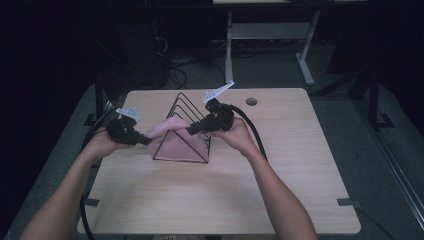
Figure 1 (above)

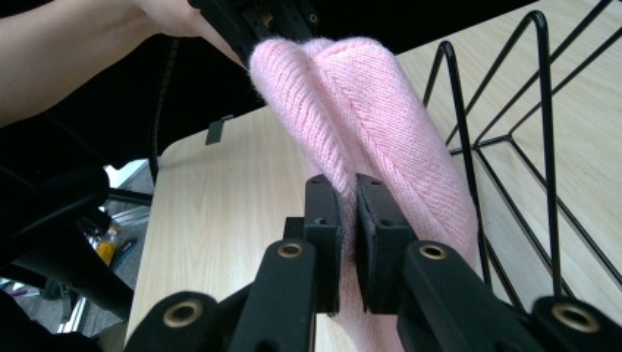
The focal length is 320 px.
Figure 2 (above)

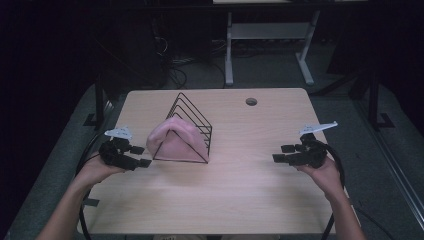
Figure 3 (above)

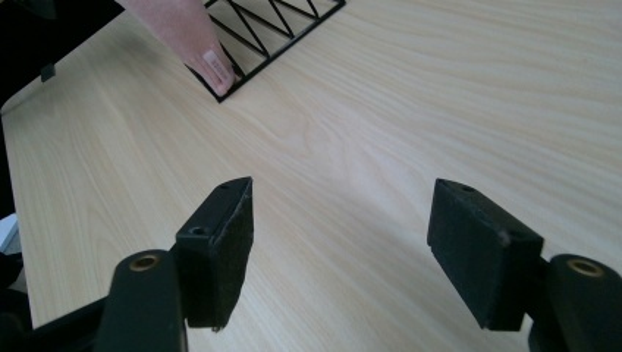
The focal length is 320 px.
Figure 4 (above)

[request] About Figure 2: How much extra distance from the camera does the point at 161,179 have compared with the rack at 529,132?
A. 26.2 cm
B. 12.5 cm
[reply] B. 12.5 cm
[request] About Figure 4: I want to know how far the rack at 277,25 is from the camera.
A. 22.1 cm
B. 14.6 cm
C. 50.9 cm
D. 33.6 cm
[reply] D. 33.6 cm
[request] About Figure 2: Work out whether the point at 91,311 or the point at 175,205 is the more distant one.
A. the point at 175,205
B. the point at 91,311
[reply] B. the point at 91,311
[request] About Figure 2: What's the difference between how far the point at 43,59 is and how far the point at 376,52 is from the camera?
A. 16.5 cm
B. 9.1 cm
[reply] A. 16.5 cm
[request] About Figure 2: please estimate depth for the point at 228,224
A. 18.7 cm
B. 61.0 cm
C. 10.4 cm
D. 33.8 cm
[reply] D. 33.8 cm
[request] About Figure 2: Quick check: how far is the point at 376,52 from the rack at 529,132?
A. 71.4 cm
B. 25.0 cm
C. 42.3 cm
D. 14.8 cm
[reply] B. 25.0 cm
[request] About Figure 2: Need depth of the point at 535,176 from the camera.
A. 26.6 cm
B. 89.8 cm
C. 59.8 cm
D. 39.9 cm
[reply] A. 26.6 cm
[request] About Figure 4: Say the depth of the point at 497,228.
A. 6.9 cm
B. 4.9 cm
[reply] A. 6.9 cm
